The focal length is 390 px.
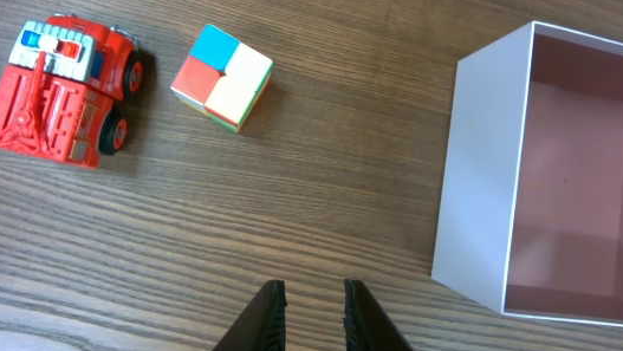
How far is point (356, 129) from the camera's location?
0.314 metres

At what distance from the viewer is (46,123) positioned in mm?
215

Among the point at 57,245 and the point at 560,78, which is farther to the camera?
the point at 560,78

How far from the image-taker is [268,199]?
0.992 feet

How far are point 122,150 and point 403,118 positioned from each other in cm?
22.3

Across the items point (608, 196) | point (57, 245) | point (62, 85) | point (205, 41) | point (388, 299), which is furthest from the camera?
point (608, 196)

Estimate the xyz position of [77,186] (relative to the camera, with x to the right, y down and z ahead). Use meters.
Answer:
(-0.169, 0.008, 0.279)

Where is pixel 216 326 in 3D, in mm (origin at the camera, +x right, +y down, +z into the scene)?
(-72, 115, 295)

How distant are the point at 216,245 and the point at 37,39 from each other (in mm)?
173

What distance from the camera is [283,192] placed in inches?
11.98

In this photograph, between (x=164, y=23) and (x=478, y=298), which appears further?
(x=164, y=23)

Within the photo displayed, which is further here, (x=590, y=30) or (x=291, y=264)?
(x=590, y=30)

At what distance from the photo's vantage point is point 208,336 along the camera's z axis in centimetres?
29.4

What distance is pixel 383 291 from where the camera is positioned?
1.040 feet

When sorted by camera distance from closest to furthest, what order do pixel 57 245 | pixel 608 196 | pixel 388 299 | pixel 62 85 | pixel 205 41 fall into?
pixel 62 85, pixel 205 41, pixel 57 245, pixel 388 299, pixel 608 196

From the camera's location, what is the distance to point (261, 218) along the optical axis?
301mm

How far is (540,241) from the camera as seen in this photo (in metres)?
0.341

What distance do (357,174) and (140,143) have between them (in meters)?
0.169

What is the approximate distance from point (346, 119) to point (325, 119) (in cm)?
1.8

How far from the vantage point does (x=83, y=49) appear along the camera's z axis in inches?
8.58

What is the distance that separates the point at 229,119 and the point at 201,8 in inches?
4.29

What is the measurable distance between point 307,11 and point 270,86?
0.233ft

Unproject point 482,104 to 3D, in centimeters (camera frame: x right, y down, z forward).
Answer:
(12.8, -5.3, 28.2)
